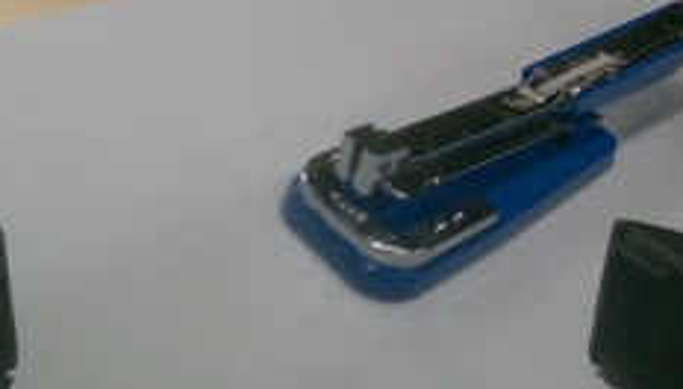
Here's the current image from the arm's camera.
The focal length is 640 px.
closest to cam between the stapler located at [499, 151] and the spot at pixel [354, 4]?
The stapler located at [499, 151]
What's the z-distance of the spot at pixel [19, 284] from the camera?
Approx. 176 mm
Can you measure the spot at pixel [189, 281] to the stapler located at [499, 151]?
Approx. 111 mm
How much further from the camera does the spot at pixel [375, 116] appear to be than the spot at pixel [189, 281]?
Approx. 83 mm
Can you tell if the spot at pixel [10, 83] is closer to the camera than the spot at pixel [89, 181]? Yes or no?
No
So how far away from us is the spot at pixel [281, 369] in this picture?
Approx. 172 mm
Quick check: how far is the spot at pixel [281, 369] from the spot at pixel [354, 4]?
Approx. 235 mm
